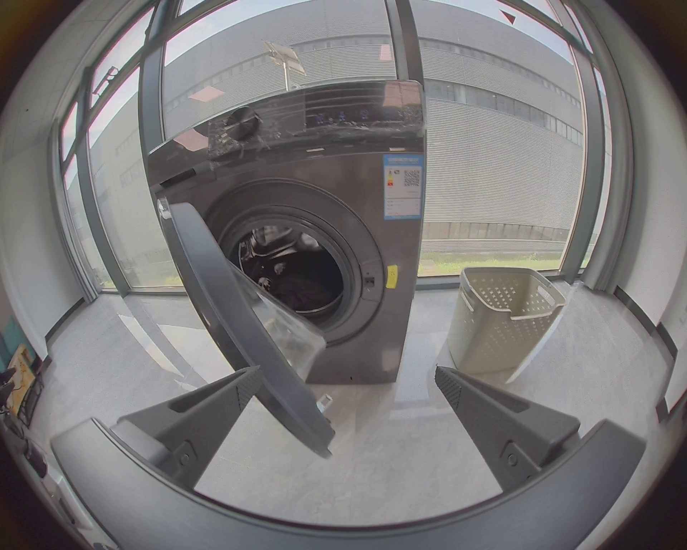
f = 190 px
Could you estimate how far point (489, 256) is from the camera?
1017 mm

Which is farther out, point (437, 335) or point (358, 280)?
Point (437, 335)

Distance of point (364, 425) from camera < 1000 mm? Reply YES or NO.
YES

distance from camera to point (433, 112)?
627 mm

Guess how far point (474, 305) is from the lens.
504 mm

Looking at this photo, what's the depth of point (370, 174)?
279 mm

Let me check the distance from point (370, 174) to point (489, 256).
1165 mm

